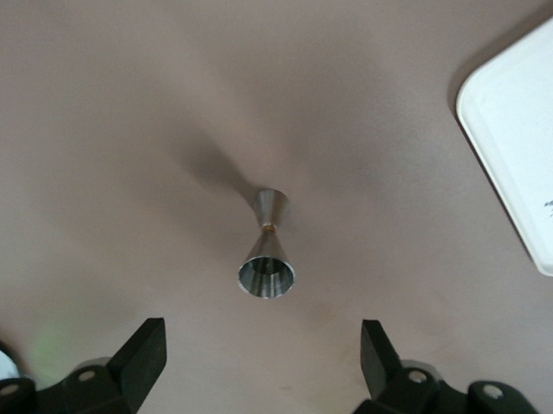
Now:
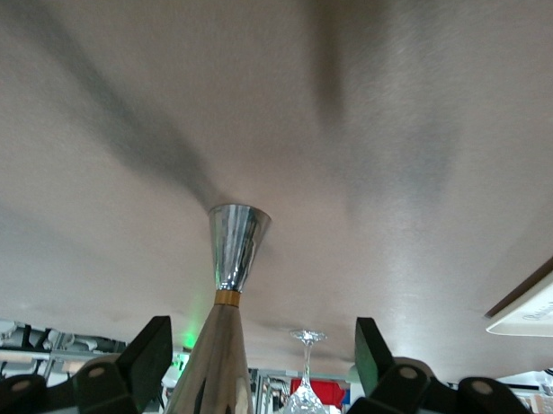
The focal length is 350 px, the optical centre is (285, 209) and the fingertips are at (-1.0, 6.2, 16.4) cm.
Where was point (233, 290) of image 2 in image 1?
[271, 224]
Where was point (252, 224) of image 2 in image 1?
[276, 196]
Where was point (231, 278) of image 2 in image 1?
[269, 220]
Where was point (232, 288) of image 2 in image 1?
[270, 225]
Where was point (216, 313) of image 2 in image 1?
[261, 237]
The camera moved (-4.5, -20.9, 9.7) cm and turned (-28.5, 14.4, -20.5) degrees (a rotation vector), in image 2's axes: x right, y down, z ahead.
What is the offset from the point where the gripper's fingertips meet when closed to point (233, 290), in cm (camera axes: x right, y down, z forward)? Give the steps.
Match in image 1: (271, 224)
Lens distortion: small
With the camera's turn undone = (271, 224) rotated by (28.5, -14.4, 20.5) degrees = (203, 12)
Shift in y = 12 - 290 = -278 px
Pixels from centre = 12 - 209 = -197 px
Depth = (focal length * move down - pixels from centre * move ahead) / shift = (350 * (-20.9) - (-197) * 9.7) / (-278) = (-7315 - (-1910.9)) / (-278) = -5404.1 / (-278) = 19.4 cm
Right of the camera = (x - centre x) * depth / focal length = (233 - 285) * 19.4 / 350 = -2.9 cm
Down from the camera = (y - centre y) * depth / focal length = (290 - 209) * 19.4 / 350 = 4.5 cm
From the fingertips = (right, down, depth) - fingertips = (-2.9, 4.5, 19.4) - (-1.0, 6.2, 16.4) = (-1.9, -1.7, 3.0) cm
Would the fingertips close on that exact spot? no
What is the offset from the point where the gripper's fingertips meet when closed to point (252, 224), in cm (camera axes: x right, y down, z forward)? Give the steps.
Match in image 1: (276, 196)
Lens distortion: small
With the camera's turn undone = (276, 196) rotated by (28.5, -14.4, 20.5) degrees = (219, -21)
Shift in y = -21 - 224 = -245 px
Pixels from centre = -21 - 209 = -230 px
Depth = (focal length * move down - pixels from centre * move ahead) / shift = (350 * (-20.9) - (-230) * 9.7) / (-245) = (-7315 - (-2231)) / (-245) = -5084 / (-245) = 20.8 cm
Right of the camera = (x - centre x) * depth / focal length = (252 - 285) * 20.8 / 350 = -2.0 cm
Down from the camera = (y - centre y) * depth / focal length = (224 - 209) * 20.8 / 350 = 0.9 cm
From the fingertips = (right, down, depth) - fingertips = (-2.0, 0.9, 20.8) - (-1.0, 6.2, 16.4) = (-1.0, -5.3, 4.4) cm
Would the fingertips close on that exact spot? no
